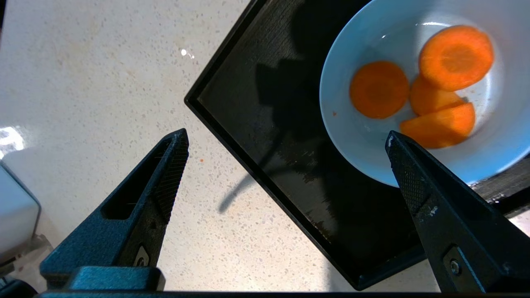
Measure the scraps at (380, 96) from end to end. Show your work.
True size ≈ 4.0 cm
Edge pixels: (372, 62), (385, 117)
Size in the image = √((385 - 372)² + (117 - 62)²) = 57 px
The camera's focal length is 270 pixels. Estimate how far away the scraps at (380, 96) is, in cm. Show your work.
Depth = focal length × true size / size in the image = 270 × 4.0 / 57 = 18.9 cm
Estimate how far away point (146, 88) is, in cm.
30.8
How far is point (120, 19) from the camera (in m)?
0.30
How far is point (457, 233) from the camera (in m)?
0.07
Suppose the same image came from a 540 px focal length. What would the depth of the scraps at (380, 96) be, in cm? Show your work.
Depth = focal length × true size / size in the image = 540 × 4.0 / 57 = 37.9 cm
